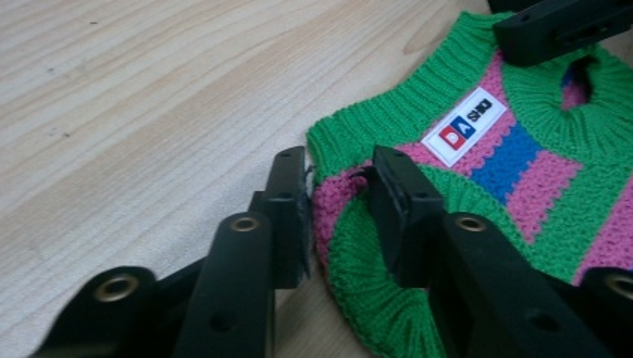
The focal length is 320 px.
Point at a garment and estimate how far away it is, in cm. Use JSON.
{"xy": [541, 176], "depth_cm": 10.7}
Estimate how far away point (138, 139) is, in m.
0.114
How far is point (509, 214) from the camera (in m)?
0.100
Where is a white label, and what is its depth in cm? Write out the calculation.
Location: (462, 127)
Edge pixels: (450, 111), (478, 139)
Apparent size = sqrt((478 - 450)**2 + (139 - 111)**2) = 40 px
Real size ~ 1.3 cm
Distance from the camera = focal length * real size / apparent size = 320 * 1.3 / 40 = 10.4 cm
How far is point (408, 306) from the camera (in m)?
0.084
